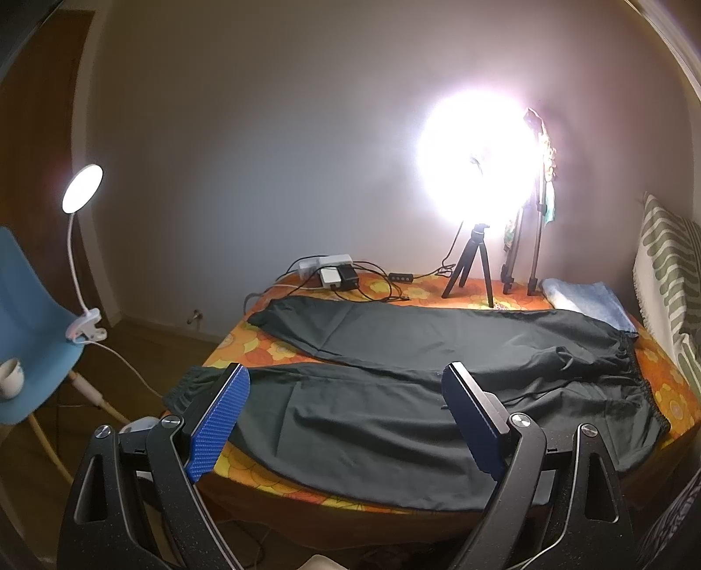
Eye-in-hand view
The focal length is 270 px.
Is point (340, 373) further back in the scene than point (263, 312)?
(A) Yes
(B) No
B
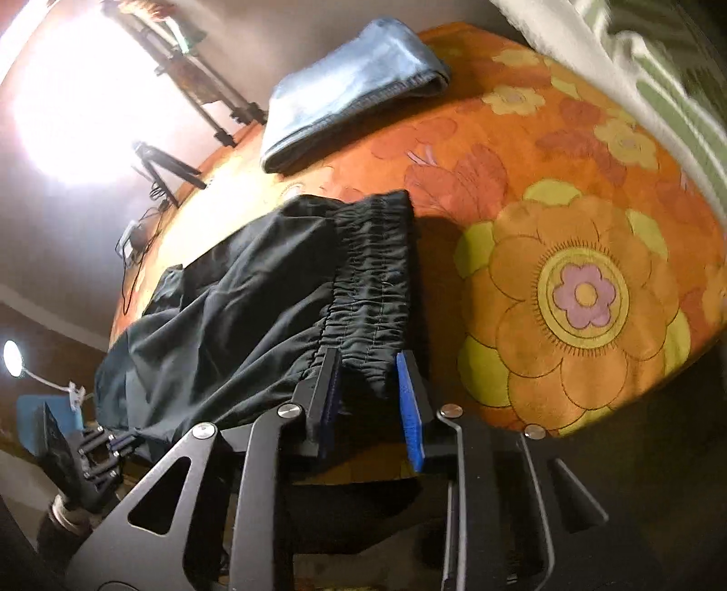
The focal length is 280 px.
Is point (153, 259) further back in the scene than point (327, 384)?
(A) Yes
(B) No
A
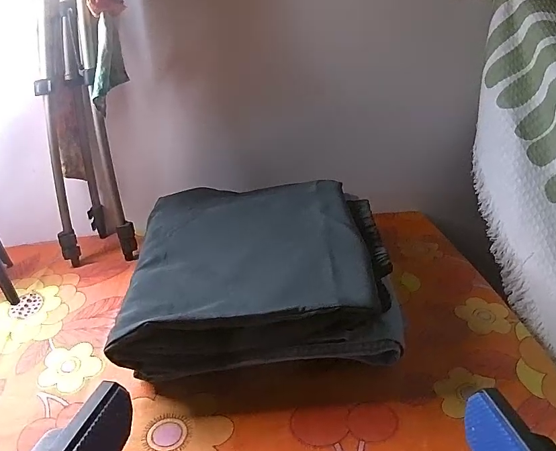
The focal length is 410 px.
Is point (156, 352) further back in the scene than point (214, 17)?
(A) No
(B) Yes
A
